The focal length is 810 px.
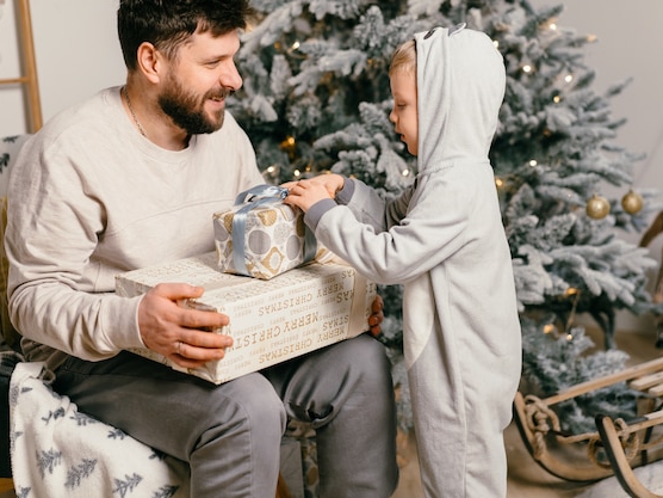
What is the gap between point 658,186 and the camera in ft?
9.89

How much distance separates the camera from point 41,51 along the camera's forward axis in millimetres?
2331

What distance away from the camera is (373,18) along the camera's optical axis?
2026mm

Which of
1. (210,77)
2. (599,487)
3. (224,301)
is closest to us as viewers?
(224,301)

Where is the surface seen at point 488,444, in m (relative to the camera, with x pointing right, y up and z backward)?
(0.27, -0.33, -1.37)

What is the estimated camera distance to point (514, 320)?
142cm

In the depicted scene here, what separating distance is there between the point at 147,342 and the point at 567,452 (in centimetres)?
140

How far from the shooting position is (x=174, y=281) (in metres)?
1.31

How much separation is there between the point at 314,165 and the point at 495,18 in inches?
24.1

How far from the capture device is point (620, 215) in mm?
2318

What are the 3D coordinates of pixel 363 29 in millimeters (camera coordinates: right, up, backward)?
(80, 553, -2035)

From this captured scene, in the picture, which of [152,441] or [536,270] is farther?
[536,270]

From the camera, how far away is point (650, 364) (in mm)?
1992

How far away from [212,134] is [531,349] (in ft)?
3.39

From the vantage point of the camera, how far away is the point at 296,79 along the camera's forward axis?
2.10 meters

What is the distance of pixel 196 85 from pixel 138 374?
0.52m

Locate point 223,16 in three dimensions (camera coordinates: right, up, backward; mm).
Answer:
(-192, 414, -1436)

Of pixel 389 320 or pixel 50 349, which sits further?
pixel 389 320

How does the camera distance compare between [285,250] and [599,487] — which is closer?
[285,250]

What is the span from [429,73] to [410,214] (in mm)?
235

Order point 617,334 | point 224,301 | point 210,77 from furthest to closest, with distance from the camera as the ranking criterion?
point 617,334 > point 210,77 > point 224,301

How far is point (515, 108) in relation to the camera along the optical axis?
211cm

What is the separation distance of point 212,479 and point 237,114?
48.5 inches
